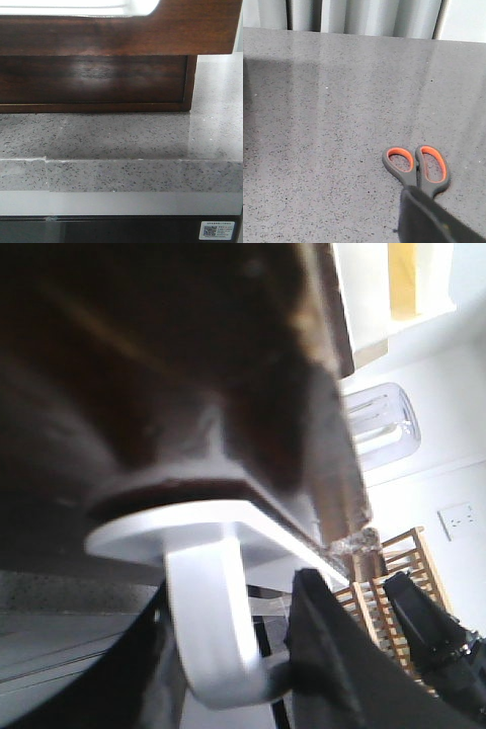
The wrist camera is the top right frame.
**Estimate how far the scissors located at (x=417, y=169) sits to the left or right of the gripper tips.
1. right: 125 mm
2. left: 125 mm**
1. right: 125 mm

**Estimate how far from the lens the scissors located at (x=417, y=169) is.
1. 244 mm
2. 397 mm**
2. 397 mm

